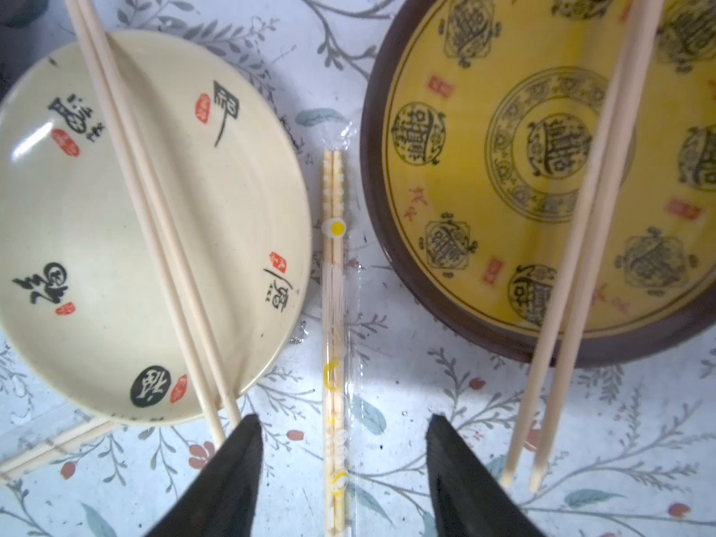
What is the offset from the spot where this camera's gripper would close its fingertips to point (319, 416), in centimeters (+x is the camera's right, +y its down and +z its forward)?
(-1.5, 1.6, 4.6)

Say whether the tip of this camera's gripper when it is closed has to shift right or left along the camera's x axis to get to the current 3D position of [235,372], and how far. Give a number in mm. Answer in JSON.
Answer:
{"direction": "left", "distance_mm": 50}

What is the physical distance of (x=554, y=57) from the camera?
11.9cm

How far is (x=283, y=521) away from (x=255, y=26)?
8.50 inches

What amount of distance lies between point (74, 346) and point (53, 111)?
0.326 ft

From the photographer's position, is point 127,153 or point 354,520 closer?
point 127,153

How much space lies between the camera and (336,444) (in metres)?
0.143

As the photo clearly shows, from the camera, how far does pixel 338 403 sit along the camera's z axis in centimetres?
14.1

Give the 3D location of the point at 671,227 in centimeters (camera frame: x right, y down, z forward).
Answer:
(12.1, -1.5, 12.1)

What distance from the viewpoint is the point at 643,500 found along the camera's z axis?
0.137 metres

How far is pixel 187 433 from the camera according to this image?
14.8 cm

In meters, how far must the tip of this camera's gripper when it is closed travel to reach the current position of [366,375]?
0.044

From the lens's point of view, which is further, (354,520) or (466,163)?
(354,520)

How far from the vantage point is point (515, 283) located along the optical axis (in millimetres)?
127

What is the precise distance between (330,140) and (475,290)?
8.5 centimetres

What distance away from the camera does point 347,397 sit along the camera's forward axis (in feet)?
0.461

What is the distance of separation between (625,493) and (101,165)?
0.272 metres

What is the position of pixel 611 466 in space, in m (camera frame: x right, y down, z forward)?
(0.110, 0.080, 0.137)

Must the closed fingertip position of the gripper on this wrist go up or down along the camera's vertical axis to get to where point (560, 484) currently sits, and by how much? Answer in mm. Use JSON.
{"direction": "down", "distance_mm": 40}

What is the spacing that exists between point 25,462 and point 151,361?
0.096m

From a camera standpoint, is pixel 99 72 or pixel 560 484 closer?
pixel 99 72

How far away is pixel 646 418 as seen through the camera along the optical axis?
5.27 inches

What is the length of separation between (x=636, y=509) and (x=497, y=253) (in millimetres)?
122

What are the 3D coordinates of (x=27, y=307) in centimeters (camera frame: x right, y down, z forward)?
(-15.4, 1.7, 13.2)

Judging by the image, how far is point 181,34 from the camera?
12.8cm
